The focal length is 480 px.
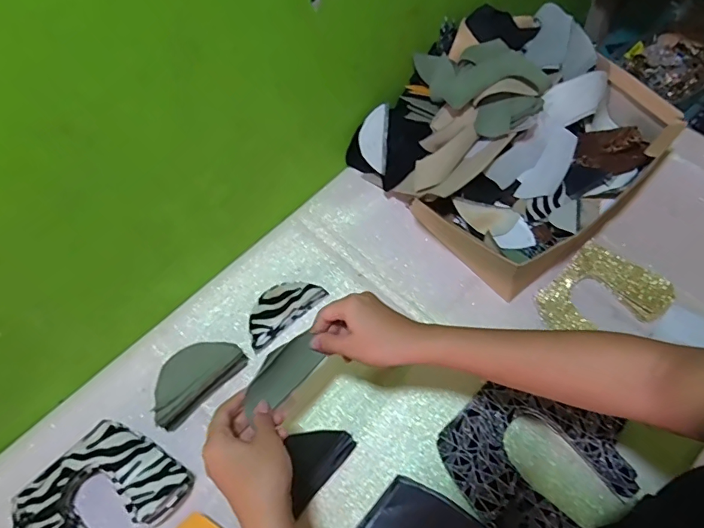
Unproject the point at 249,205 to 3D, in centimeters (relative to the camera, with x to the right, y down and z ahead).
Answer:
(-13.2, -7.9, 67.3)

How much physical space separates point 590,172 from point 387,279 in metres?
0.322

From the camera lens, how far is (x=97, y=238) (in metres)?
0.550

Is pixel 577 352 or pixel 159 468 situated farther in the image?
pixel 159 468

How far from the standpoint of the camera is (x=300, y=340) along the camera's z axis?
481 millimetres

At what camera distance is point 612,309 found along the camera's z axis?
587 mm

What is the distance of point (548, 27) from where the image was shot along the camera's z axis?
0.680 meters

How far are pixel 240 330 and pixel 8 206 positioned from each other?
282 millimetres

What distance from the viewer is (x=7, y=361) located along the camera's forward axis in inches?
22.23

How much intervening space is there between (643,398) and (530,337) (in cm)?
10.1

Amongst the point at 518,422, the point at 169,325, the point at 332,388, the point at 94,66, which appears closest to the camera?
the point at 94,66

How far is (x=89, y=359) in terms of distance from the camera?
64.1 cm

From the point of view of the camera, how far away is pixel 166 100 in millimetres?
524

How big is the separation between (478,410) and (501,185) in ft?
1.076

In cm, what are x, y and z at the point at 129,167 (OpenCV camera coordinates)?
(-22.2, -9.8, 52.9)

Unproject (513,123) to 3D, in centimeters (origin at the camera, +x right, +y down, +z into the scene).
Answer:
(21.7, -18.7, 61.7)

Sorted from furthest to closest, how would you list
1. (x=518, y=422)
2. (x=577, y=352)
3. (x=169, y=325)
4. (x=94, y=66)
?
1. (x=169, y=325)
2. (x=518, y=422)
3. (x=94, y=66)
4. (x=577, y=352)

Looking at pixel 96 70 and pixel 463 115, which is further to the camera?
pixel 463 115

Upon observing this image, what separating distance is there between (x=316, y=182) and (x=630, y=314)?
0.476 meters

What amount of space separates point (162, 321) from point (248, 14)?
40.3 centimetres

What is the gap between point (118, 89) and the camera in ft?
1.595

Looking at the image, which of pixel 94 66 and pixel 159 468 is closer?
pixel 94 66

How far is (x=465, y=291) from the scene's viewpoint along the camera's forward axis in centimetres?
63.4
